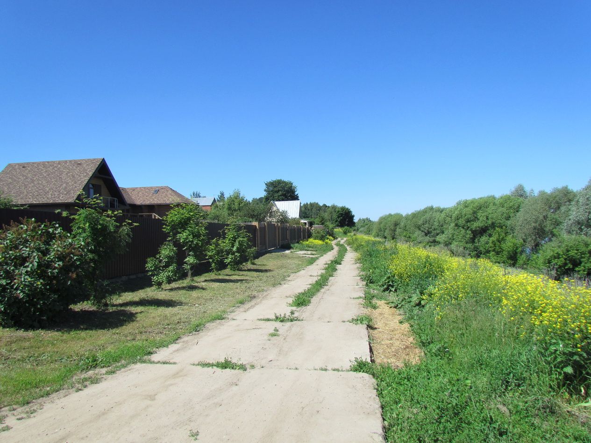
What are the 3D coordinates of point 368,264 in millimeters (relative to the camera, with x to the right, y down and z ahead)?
(3155, 1881, 16359)

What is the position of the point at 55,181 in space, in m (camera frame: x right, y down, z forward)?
(-14.92, -2.50, 23.53)

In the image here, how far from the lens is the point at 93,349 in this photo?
5.50 meters

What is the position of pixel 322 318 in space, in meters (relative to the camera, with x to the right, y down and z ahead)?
(0.56, 2.03, 7.94)

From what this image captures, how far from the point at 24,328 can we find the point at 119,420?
3.68m

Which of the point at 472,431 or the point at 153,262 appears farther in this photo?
the point at 153,262

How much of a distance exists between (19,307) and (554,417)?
7202 mm

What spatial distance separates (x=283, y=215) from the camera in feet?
168

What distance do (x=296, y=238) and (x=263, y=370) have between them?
3684 centimetres

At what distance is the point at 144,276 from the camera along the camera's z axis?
12156mm

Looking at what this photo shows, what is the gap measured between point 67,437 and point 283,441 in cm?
184

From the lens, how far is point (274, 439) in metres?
3.24

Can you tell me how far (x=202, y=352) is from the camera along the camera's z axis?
560 cm

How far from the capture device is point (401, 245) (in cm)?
1797

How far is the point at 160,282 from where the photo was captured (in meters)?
10.6

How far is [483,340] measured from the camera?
15.5ft

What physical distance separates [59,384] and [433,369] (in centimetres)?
430

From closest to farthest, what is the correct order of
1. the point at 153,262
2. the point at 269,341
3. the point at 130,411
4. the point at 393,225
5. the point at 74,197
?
the point at 130,411 < the point at 269,341 < the point at 153,262 < the point at 74,197 < the point at 393,225

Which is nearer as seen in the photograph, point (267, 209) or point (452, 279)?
point (452, 279)

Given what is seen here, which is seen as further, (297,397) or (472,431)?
(297,397)

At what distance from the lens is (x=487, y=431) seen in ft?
10.2

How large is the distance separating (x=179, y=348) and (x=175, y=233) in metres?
7.65

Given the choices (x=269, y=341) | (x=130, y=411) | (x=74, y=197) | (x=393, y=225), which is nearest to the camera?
(x=130, y=411)
